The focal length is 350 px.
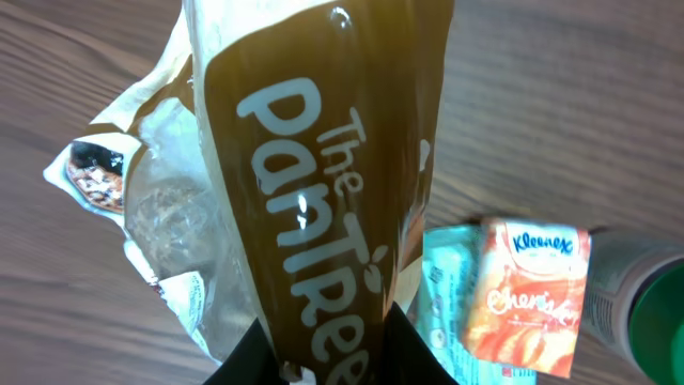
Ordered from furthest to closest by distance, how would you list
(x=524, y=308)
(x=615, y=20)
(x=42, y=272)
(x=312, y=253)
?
(x=42, y=272) > (x=615, y=20) > (x=524, y=308) > (x=312, y=253)

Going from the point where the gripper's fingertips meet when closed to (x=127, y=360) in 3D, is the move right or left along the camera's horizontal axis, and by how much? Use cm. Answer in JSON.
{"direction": "left", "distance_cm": 15.0}

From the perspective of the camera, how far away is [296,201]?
6.2 centimetres

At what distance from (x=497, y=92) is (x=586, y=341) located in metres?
0.170

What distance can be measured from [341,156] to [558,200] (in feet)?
0.663

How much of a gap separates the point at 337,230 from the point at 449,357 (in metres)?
0.179

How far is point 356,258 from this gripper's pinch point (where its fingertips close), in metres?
0.037

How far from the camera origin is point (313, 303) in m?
0.064

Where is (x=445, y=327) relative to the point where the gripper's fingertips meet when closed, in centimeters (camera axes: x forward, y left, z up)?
(10.7, -6.2, -4.5)

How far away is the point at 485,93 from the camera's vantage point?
0.209 m

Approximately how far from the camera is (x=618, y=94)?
0.204 metres

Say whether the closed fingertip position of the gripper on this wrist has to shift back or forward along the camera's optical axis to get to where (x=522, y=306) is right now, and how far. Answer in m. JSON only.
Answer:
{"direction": "forward", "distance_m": 0.083}

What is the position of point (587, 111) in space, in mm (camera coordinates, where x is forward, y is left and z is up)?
(206, -149, 48)

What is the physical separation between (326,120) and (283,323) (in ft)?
0.124

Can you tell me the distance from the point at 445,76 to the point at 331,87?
17.0 cm

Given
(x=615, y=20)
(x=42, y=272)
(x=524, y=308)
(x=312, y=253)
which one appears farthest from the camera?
(x=42, y=272)

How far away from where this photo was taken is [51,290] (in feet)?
0.790

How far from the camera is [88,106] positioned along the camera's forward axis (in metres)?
0.225

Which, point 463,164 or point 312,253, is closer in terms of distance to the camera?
point 312,253

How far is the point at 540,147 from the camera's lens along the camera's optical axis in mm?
210

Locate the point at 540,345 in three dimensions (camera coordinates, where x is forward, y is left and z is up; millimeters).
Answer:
(176, -103, -79)

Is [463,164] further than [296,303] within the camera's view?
Yes

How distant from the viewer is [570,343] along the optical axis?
17.2 cm

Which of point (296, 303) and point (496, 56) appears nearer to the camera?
point (296, 303)

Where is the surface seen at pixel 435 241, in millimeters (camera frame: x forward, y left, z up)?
(208, -58, -30)

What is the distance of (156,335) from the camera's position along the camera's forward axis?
0.788 ft

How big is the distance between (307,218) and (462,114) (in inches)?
6.96
